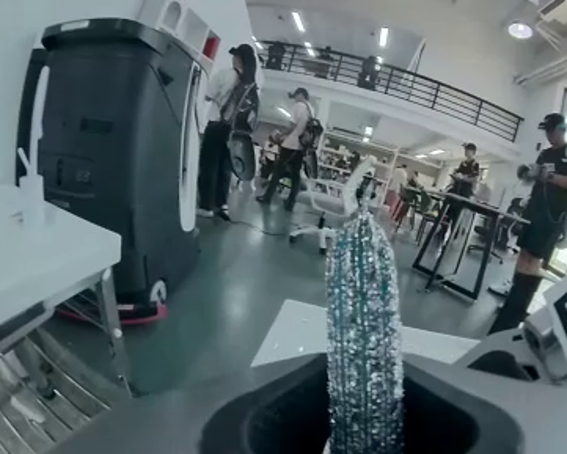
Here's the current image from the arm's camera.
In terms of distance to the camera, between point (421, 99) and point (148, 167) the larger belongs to point (421, 99).
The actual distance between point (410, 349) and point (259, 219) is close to 2.40m.
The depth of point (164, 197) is 0.96m.
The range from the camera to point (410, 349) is 0.31m.
